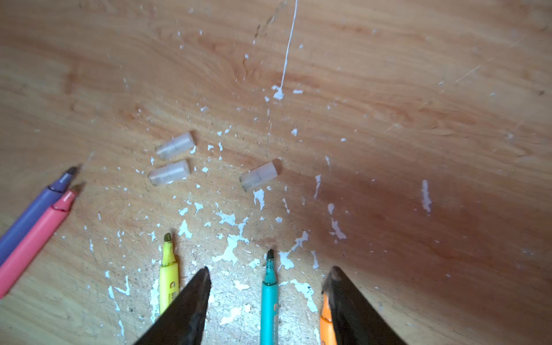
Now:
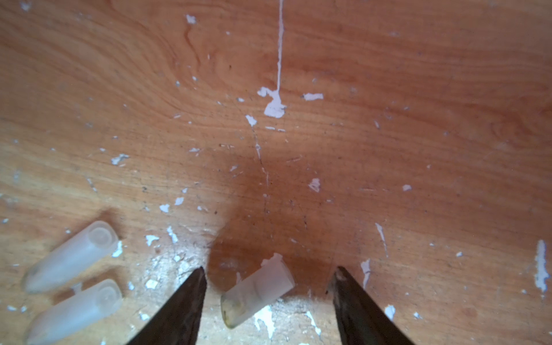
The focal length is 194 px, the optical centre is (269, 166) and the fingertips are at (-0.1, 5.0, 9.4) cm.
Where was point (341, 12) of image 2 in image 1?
[314, 57]
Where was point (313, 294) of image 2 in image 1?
[288, 188]
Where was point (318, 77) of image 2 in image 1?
[300, 83]
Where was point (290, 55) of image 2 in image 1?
[288, 73]
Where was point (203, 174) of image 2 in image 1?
[240, 120]
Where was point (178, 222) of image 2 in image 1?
[224, 140]
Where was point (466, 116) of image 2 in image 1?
[377, 108]
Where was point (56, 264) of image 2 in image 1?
[170, 145]
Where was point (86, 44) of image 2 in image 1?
[201, 62]
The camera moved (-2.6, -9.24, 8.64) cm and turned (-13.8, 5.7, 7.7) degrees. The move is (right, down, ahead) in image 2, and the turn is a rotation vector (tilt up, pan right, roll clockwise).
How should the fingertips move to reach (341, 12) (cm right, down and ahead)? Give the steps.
Match in image 1: (314, 57)
Lens distortion: small
Without the rotation = (314, 57) rotated by (13.8, -5.7, -7.7) degrees = (280, -18)
Shift in x = 280 - 341 = -61 px
Pixels from centre = 280 - 269 = 11 px
Depth = (focal length * move right - pixels from centre * move ahead) / shift = (194 * (-2.6) - 11 * 8.64) / (-61) = (-504.4 - 95.04) / (-61) = -599.44 / (-61) = 9.8 cm
Right of the camera ≈ 3.7 cm
Down from the camera ≈ -7.4 cm
Offset = (right, down, depth) - fingertips = (3.7, -7.4, 9.8) - (-0.1, 5.0, 9.4) = (3.8, -12.4, 0.4) cm
Would closing now pinch that exact spot? no
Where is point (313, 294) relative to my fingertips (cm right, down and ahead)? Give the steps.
Match in image 1: (288, 188)
Lens distortion: small
Without the rotation = (288, 188) rotated by (13.8, -5.7, -7.7) degrees = (268, 140)
Shift in y = 140 - 294 = -154 px
Pixels from centre = 140 - 166 = -26 px
Depth = (focal length * move down - pixels from centre * move ahead) / shift = (194 * (-9.24) - (-26) * 8.64) / (-154) = (-1792.56 - (-224.64)) / (-154) = -1567.92 / (-154) = 10.2 cm
Right of the camera ≈ 2.3 cm
Down from the camera ≈ 6.3 cm
Offset = (right, down, depth) - fingertips = (2.3, 6.3, 10.2) - (-0.1, 5.0, 9.4) = (2.4, 1.3, 0.8) cm
Would closing now pinch that exact spot? maybe
